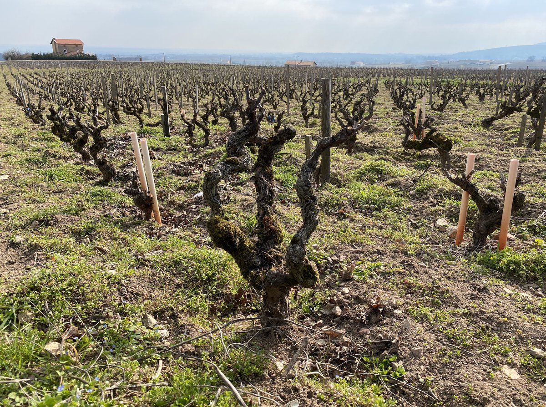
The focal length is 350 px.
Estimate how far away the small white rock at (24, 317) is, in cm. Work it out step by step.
Edge pixels: (16, 317), (33, 317)
Physical span: about 15.6 cm
Span in the image = 33 - 16 = 17 px
Depth = focal length * physical span / span in the image = 350 * 15.6 / 17 = 321.2 cm
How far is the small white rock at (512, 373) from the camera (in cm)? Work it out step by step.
Edge pixels: (503, 366), (518, 378)
Physical span: about 16.7 cm
Span in the image = sqrt((518 - 503)^2 + (378 - 366)^2) = 19 px
Depth = focal length * physical span / span in the image = 350 * 16.7 / 19 = 307.6 cm
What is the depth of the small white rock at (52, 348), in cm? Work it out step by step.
Edge pixels: (43, 348), (62, 348)
Physical span: about 15.6 cm
Span in the image = 62 - 43 = 19 px
Depth = focal length * physical span / span in the image = 350 * 15.6 / 19 = 287.4 cm
